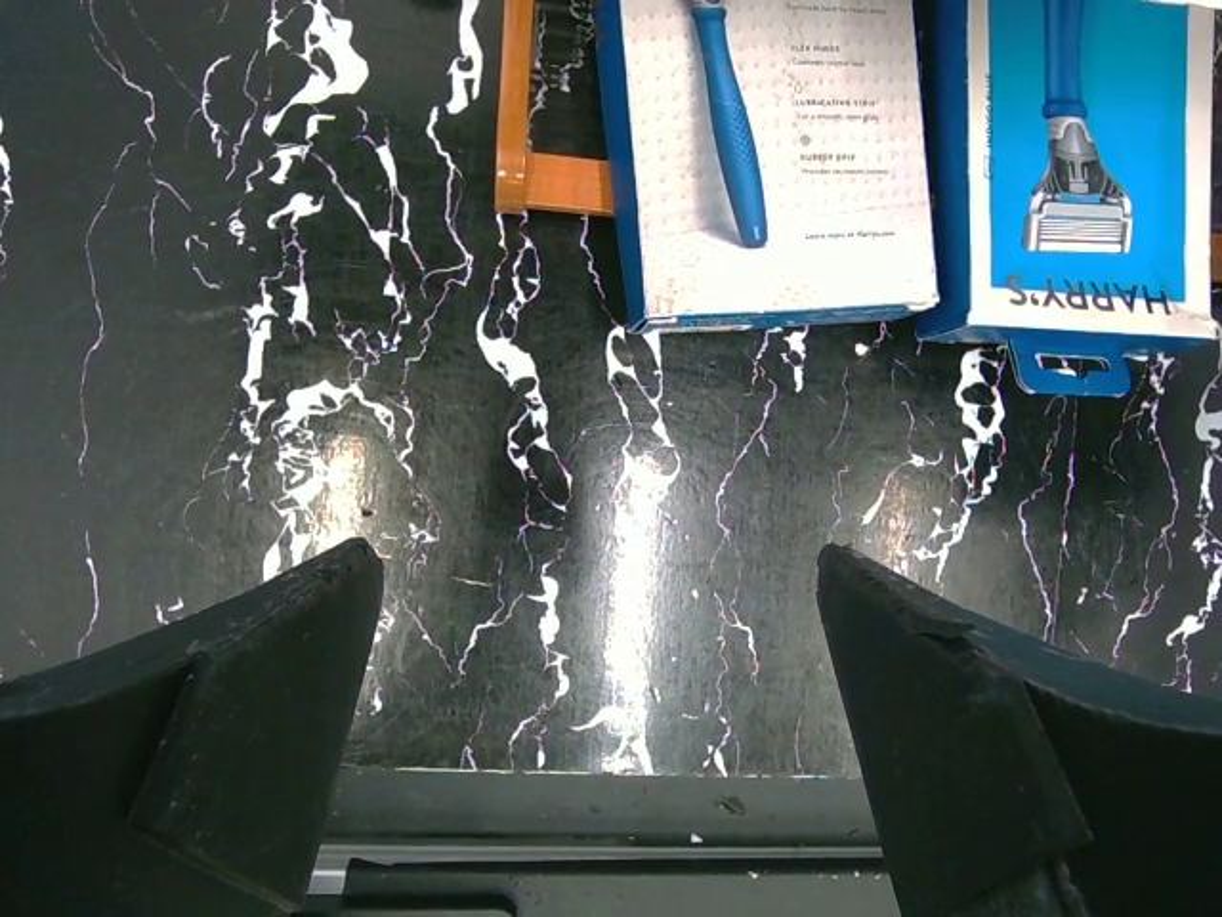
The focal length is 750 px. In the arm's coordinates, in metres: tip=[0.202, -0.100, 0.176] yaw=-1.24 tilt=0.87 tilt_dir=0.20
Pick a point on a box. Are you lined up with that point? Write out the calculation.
Box: pixel (825, 71)
Spot straight below the gripper: (545, 508)
Offset right in the picture ≈ 0.095 m
Offset up in the picture ≈ 0.163 m
Picture right, in the arm's axes = (cos(yaw), sin(yaw)) = (cos(-1.24), sin(-1.24)) = (0.325, -0.946)
Picture up, in the arm's axes = (-sin(yaw), cos(yaw)) = (0.946, 0.325)
Move = offset right × picture right + offset up × picture up = 0.095 × (0.325, -0.946) + 0.163 × (0.946, 0.325) = (0.185, -0.037) m
Goal = tip + move = (0.202, -0.100) + (0.185, -0.037) = (0.387, -0.137) m
Distance to move = √(0.185² + (-0.037)²) = 0.189 m
Lined up (within 0.02 m)? 0.189 ≥ 0.02, so no
